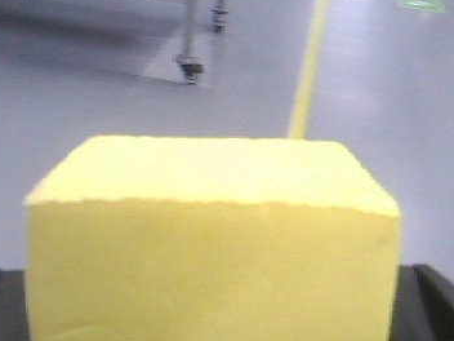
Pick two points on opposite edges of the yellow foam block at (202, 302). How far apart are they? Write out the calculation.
Actual size ≈ 5.0 cm
Edges: (27, 302), (391, 302)
Size in pixels = 391 − 27 = 364 px
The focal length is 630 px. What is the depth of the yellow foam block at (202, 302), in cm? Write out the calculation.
Depth = focal length × actual size / size in pixels = 630 × 5.0 / 364 = 8.7 cm
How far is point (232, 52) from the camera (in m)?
2.930
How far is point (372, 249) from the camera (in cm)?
8.7
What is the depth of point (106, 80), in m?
2.544
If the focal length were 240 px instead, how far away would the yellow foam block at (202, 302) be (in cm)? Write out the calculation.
Depth = focal length × actual size / size in pixels = 240 × 5.0 / 364 = 3.3 cm
